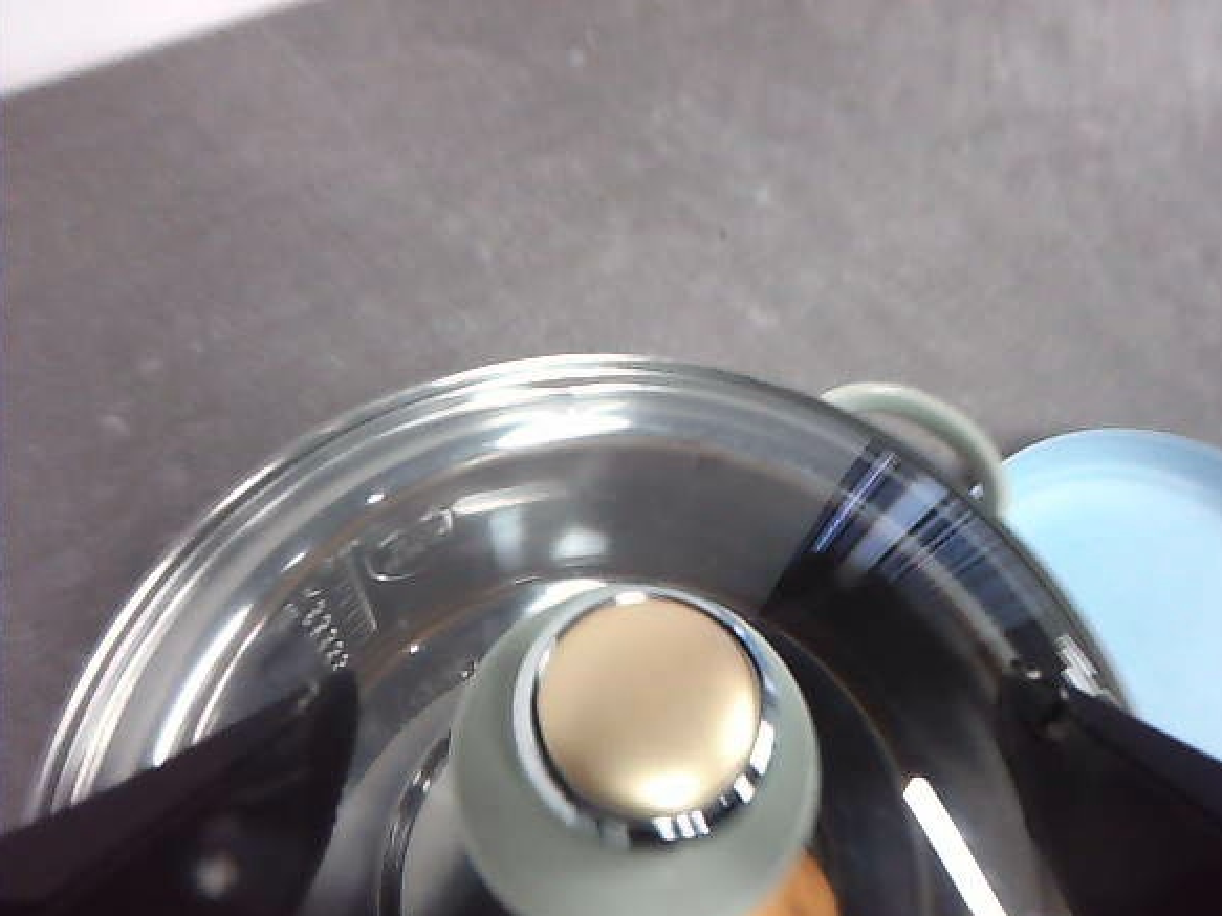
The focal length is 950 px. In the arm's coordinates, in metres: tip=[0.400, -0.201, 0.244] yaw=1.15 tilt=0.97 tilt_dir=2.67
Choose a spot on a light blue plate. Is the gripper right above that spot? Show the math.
Light blue plate: at (1195, 564)
Spot straight below the gripper: (666, 774)
Offset right in the picture ~ 0.242 m
Offset up in the picture ~ 0.164 m
Picture right, in the arm's axes = (cos(yaw), sin(yaw)) = (cos(1.15), sin(1.15)) = (0.408, 0.913)
Picture up, in the arm's axes = (-sin(yaw), cos(yaw)) = (-0.913, 0.408)
Move = offset right * picture right + offset up * picture up = 0.242 * (0.408, 0.913) + 0.164 * (-0.913, 0.408) = (-0.051, 0.288) m
Goal = tip + move = (0.400, -0.201) + (-0.051, 0.288) = (0.349, 0.087) m
Distance to move = sqrt((-0.051)**2 + 0.288**2) = 0.292 m
Lined up (within 0.02 m)? 0.292 >= 0.02, so no
